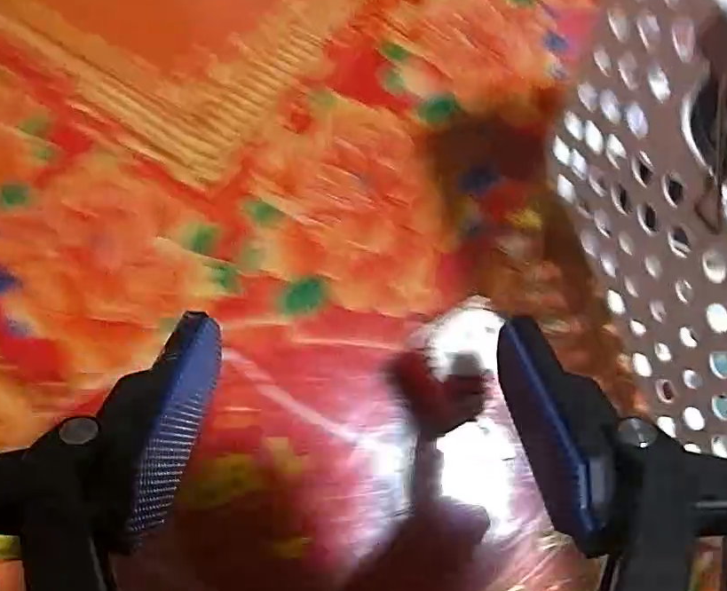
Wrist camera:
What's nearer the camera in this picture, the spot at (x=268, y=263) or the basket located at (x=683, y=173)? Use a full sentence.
Between the spot at (x=268, y=263) and the basket located at (x=683, y=173), the one more in the foreground is the basket located at (x=683, y=173).

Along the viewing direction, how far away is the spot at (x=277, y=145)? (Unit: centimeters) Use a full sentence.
In camera coordinates, the spot at (x=277, y=145) has a depth of 21.3 centimeters.

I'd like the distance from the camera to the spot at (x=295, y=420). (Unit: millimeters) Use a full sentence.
Looking through the camera, the spot at (x=295, y=420) is about 175 millimeters away.

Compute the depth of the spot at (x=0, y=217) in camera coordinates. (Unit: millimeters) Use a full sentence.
Along the camera's viewing axis, the spot at (x=0, y=217) is 189 millimeters out.

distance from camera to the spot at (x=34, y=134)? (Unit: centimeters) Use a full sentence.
The spot at (x=34, y=134) sits 20.4 centimeters from the camera.

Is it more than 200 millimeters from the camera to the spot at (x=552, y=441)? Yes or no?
No.

